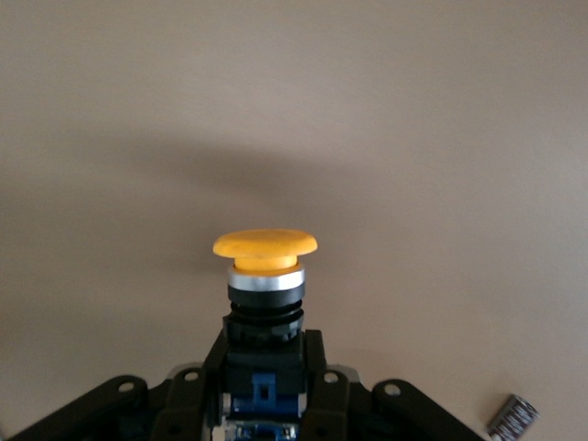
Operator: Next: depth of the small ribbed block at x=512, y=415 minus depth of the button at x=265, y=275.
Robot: Roughly 30.2 cm.
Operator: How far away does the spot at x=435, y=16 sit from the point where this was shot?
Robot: Roughly 32.4 cm.
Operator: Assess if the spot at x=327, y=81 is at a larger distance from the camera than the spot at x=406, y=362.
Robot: No.
